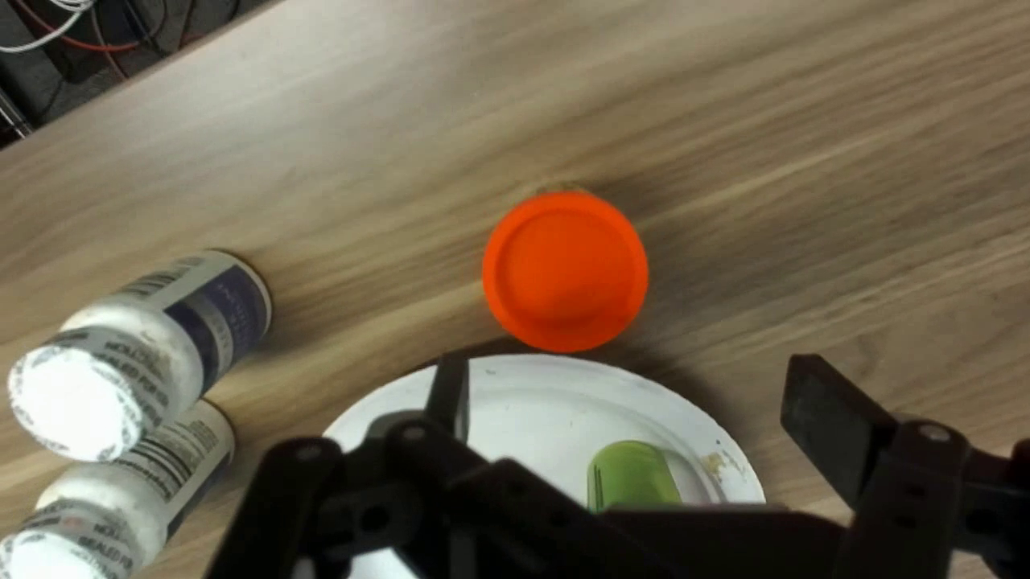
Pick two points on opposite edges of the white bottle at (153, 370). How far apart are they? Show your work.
Actual span ≈ 4.4 cm
Edge pixels: (103, 297), (182, 411)
Span in pixels = sqrt((182 - 103)^2 + (411 - 297)^2) = 139 px
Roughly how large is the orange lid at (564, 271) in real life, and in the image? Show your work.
Actual span ≈ 5.0 cm
Edge pixels: (483, 271), (647, 271)
Span in pixels = 647 - 483 = 164 px
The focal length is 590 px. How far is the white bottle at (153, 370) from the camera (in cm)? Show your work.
Depth = focal length * actual span / span in pixels = 590 * 4.4 / 139 = 18.7 cm
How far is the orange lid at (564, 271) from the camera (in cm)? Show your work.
Depth = focal length * actual span / span in pixels = 590 * 5.0 / 164 = 18.0 cm
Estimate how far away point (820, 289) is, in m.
0.23
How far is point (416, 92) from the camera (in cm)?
21.5
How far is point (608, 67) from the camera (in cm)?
20.8
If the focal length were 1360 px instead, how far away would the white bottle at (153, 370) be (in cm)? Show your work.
Depth = focal length * actual span / span in pixels = 1360 * 4.4 / 139 = 43.1 cm
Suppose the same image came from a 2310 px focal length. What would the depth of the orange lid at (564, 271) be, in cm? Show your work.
Depth = focal length * actual span / span in pixels = 2310 * 5.0 / 164 = 70.4 cm
